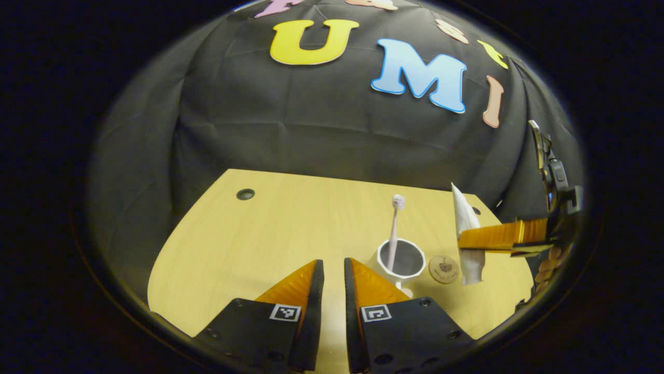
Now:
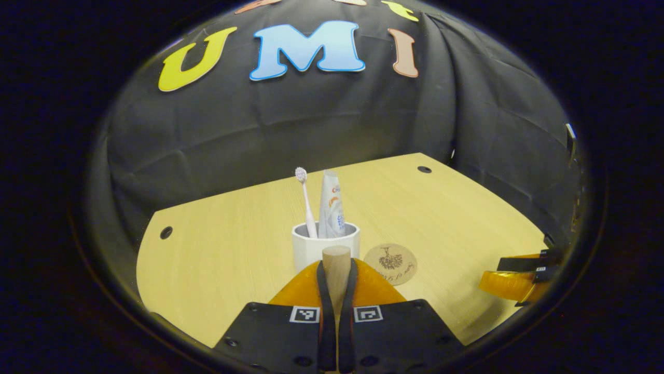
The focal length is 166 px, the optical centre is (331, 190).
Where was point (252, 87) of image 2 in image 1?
[370, 94]
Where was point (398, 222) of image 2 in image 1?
[452, 245]
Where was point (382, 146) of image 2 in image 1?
[451, 180]
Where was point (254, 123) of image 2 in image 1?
[364, 128]
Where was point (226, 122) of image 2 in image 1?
[339, 117]
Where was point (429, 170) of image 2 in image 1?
[479, 212]
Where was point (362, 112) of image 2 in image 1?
[449, 148]
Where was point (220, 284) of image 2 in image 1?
[309, 260]
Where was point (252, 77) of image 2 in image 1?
[373, 85]
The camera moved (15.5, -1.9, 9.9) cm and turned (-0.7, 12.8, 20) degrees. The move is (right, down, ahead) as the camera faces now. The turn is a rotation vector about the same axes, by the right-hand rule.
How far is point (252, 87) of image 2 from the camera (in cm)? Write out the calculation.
Same point in image 1: (370, 94)
Lens distortion: too large to triangulate
Depth by eye ≈ 39.9 cm
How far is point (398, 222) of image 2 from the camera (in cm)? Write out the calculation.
Same point in image 1: (452, 245)
Lens distortion: too large to triangulate
Depth by eye ≈ 34.1 cm
